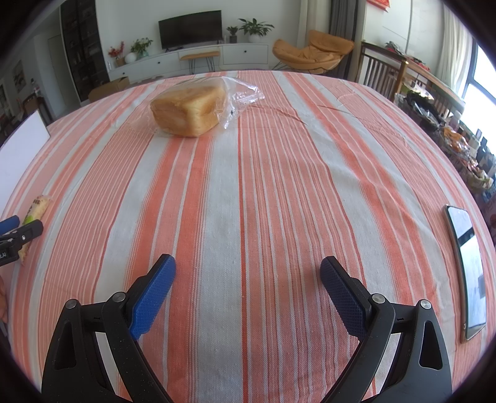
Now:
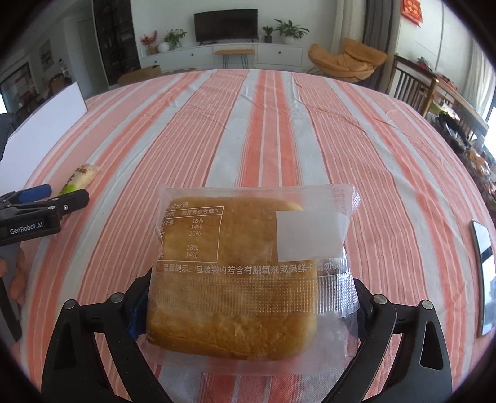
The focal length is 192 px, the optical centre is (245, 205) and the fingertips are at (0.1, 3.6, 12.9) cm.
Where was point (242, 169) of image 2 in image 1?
[153, 184]
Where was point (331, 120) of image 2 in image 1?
[263, 116]
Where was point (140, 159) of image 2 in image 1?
[79, 185]
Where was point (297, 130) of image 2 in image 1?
[218, 134]
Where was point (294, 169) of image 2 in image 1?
[202, 178]
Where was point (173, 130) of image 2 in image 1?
[107, 153]
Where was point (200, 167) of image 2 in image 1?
[118, 191]
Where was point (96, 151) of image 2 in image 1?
[50, 181]
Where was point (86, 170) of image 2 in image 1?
[39, 202]
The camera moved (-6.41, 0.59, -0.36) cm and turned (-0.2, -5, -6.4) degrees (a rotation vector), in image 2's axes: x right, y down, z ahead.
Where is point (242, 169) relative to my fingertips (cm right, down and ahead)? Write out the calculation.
In image 1: (153, 184)
Lens distortion: too large to triangulate
Depth by eye ≈ 16.6 cm
Right of the camera = (x - centre x) × depth / focal length = (242 - 245) × 16.6 / 192 = -0.3 cm
Down from the camera = (y - centre y) × depth / focal length = (169 - 205) × 16.6 / 192 = -3.1 cm
From the fingertips = (right, down, depth) - fingertips = (-0.3, -3.1, 16.6) - (0.1, 3.6, 12.9) = (-0.4, -6.7, 3.7) cm
Would closing now pinch that exact spot? no
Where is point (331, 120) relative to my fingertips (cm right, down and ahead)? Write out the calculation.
In image 1: (263, 116)
Lens distortion: too large to triangulate
Depth by eye ≈ 22.8 cm
Right of the camera ≈ 12.0 cm
Down from the camera ≈ -11.8 cm
From the fingertips = (right, down, depth) - fingertips = (12.0, -11.8, 22.8) - (0.1, 3.6, 12.9) = (11.9, -15.4, 9.9) cm
Would closing now pinch that exact spot? no
